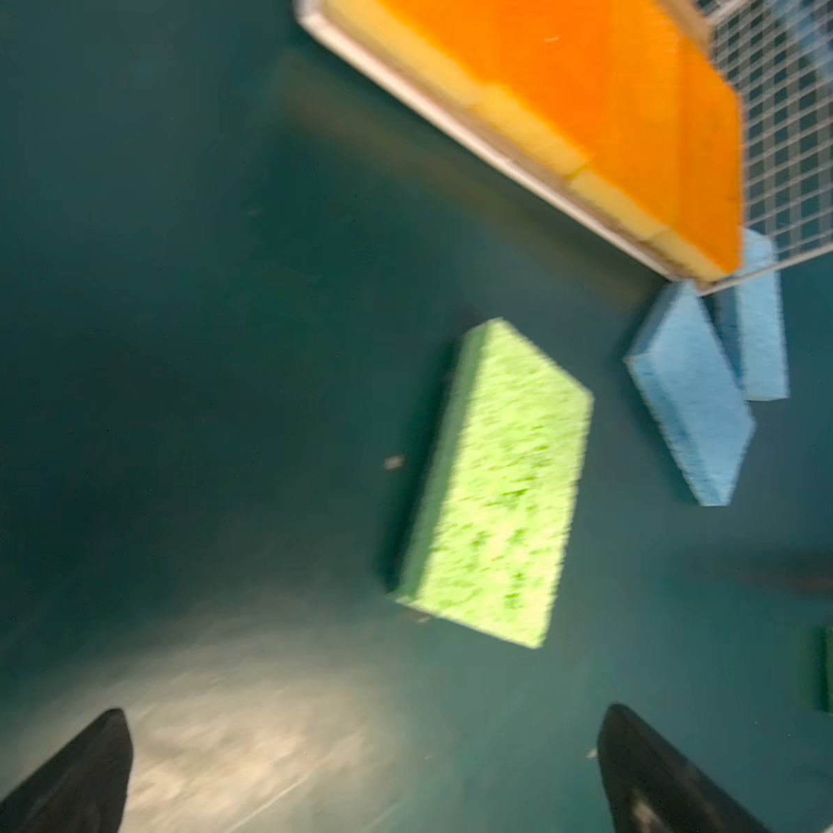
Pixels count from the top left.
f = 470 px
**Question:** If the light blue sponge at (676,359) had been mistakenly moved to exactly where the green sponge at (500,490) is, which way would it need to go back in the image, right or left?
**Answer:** Right

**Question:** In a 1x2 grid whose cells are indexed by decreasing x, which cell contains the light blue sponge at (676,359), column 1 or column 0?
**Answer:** Column 0

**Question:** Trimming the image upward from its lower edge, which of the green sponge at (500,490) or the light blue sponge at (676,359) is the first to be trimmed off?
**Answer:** The green sponge

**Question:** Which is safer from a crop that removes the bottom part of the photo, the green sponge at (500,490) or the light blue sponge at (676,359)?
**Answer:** The light blue sponge

